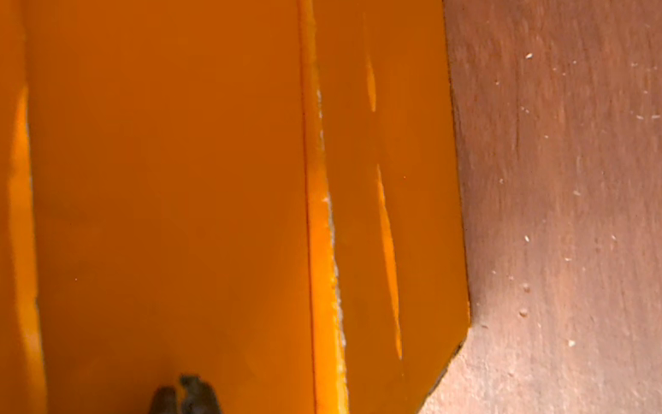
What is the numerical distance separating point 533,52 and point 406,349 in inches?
4.31

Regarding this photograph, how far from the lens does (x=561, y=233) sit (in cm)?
23.5

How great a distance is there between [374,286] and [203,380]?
0.223 ft

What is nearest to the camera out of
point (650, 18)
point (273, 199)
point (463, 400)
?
point (273, 199)

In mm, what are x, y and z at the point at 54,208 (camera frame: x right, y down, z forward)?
(-39, 1, 77)

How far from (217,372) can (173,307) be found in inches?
0.74

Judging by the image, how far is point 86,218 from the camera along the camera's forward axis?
0.082 metres

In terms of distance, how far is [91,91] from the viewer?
0.079 meters

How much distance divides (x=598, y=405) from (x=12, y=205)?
8.84 inches

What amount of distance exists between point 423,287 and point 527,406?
77 millimetres

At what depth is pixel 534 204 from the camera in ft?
0.774

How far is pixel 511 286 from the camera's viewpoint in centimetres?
24.6

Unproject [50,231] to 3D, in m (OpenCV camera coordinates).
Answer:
(-0.040, 0.004, 0.077)

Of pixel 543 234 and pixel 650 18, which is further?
pixel 543 234

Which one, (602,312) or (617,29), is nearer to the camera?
(617,29)

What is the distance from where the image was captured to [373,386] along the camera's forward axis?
166 mm

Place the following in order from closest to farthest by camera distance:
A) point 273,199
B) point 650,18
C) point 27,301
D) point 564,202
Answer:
point 27,301
point 273,199
point 650,18
point 564,202

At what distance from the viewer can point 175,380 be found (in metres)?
0.104

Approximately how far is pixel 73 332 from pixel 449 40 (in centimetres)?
18.9

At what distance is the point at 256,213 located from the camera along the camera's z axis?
121mm

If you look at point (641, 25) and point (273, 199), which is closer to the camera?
point (273, 199)

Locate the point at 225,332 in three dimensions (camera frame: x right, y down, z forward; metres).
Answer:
(-0.022, 0.022, 0.115)

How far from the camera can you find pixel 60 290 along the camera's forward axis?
8.0 centimetres
